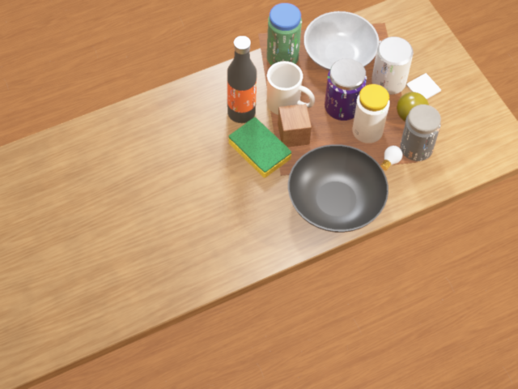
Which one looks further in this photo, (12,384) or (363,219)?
(363,219)

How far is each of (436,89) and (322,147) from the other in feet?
1.027

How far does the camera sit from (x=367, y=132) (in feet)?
7.093

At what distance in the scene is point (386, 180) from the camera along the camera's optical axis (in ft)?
6.885

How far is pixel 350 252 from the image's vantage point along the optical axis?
311.4cm

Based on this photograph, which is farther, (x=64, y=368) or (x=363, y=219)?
(x=363, y=219)

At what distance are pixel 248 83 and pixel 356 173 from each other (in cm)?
28.4

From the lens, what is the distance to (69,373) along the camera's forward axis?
2.910 m

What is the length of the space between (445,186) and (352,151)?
0.666 ft

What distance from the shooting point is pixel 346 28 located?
91.86 inches

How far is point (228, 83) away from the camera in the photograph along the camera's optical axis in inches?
83.80

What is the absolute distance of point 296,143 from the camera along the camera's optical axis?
7.162 ft

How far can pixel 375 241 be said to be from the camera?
3135 millimetres

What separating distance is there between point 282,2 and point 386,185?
5.352ft

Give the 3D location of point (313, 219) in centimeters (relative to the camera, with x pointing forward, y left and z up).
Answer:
(209.1, -10.7, -4.9)

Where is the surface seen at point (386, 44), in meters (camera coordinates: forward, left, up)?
(2.193, -0.263, 0.308)

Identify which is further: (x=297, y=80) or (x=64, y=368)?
(x=297, y=80)
